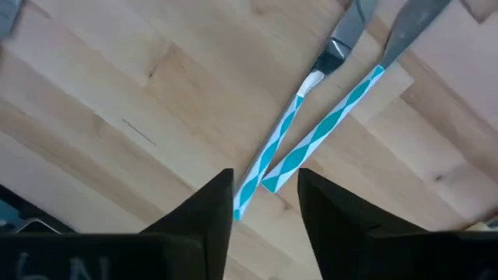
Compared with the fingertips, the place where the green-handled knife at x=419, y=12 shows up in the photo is higher.
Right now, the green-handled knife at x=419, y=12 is 14 cm from the gripper tips.
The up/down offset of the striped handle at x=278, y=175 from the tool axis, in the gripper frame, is 4 cm down.
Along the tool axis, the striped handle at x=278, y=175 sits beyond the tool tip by 8 cm.
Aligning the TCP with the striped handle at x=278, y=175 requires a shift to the right.
